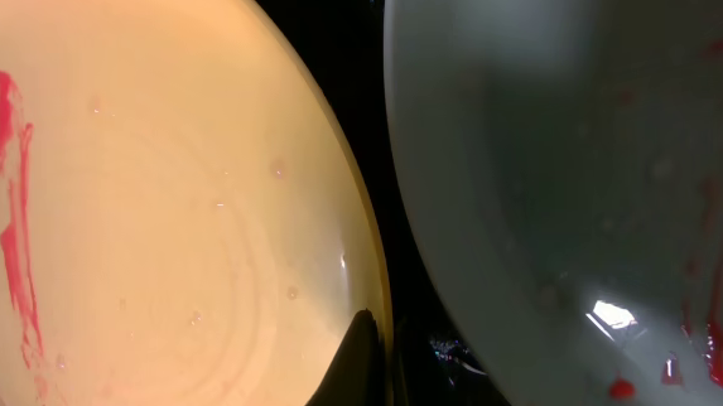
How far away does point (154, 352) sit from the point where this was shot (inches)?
About 4.8 in
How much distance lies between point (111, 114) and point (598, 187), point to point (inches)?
About 4.7 in
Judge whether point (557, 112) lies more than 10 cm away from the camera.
No
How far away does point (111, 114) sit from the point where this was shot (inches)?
About 4.3 in
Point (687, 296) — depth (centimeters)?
About 7.8 cm
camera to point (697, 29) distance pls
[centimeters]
About 6.9 cm
